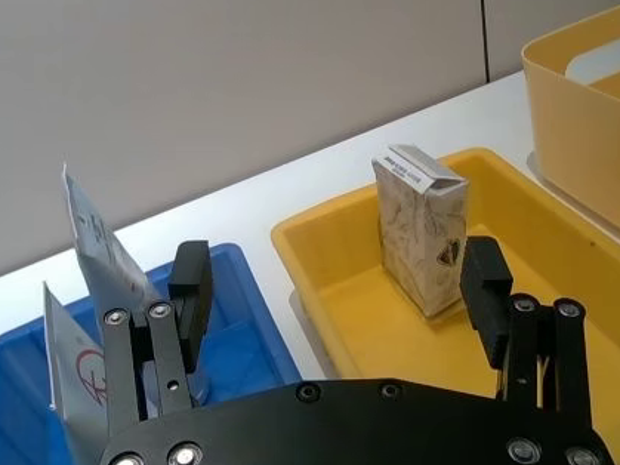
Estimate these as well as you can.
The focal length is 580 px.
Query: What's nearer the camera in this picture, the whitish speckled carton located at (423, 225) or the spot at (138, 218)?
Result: the whitish speckled carton located at (423, 225)
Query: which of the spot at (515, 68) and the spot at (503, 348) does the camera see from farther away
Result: The more distant is the spot at (515, 68).
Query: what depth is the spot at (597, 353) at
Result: Depth: 385 millimetres.
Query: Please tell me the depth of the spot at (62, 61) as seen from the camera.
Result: 489 millimetres from the camera.
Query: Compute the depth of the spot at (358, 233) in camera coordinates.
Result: Maybe 465 millimetres.
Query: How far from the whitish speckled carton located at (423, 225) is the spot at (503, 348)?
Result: I'd say 228 millimetres.
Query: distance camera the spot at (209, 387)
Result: 429 millimetres.
